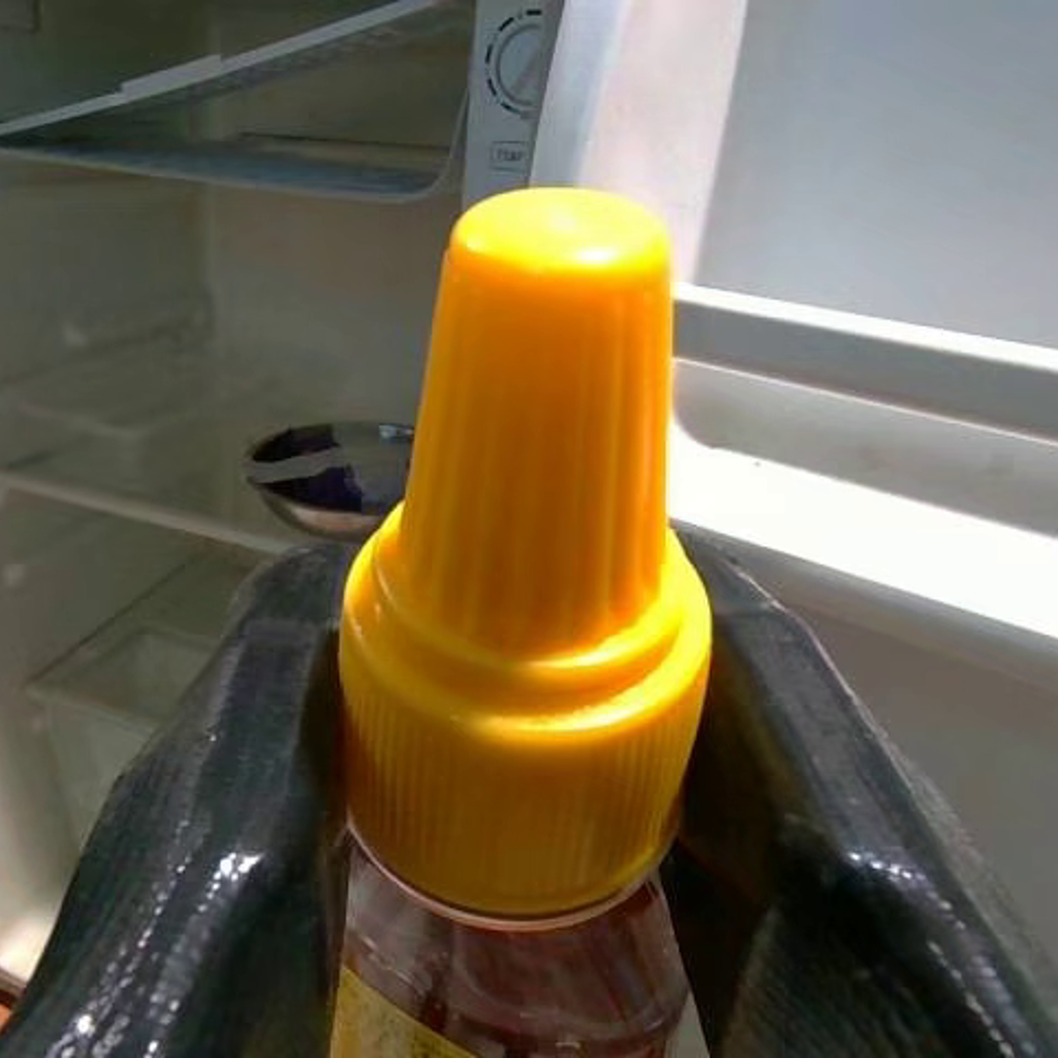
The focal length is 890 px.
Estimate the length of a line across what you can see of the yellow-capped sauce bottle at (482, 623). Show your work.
Actual size ~ 2.8 cm
Opposite edges: (340, 619), (710, 630)
Size in pixels = sqrt((710 - 340)**2 + (630 - 619)**2) = 370 px
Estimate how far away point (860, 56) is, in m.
0.191
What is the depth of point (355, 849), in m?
0.073
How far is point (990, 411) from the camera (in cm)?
15.8
